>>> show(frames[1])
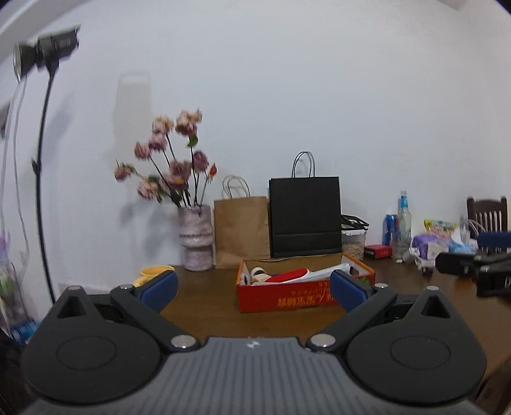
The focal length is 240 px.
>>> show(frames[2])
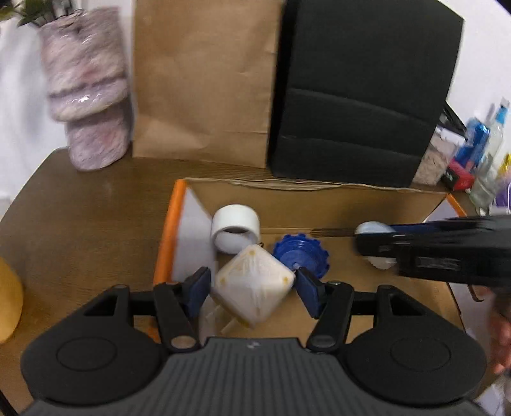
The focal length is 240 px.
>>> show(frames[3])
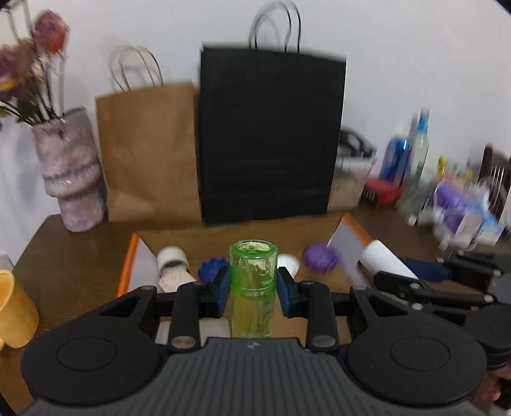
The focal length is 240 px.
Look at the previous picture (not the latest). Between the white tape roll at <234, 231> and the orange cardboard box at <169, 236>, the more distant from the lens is the white tape roll.
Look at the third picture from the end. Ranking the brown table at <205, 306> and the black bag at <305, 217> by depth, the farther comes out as the black bag.
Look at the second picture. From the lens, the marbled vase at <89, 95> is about 9 inches away.
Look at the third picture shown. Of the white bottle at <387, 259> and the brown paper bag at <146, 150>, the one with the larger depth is the brown paper bag.
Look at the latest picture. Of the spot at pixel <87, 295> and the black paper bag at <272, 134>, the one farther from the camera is the black paper bag at <272, 134>.
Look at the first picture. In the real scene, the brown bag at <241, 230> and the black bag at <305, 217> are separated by 9 inches, point to point.
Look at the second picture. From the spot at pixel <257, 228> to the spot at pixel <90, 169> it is 11 inches.
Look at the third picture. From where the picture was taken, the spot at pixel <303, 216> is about 20 inches away.
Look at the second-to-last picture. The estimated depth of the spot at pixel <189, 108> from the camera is 12 inches.
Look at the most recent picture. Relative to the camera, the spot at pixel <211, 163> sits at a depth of 16 inches.
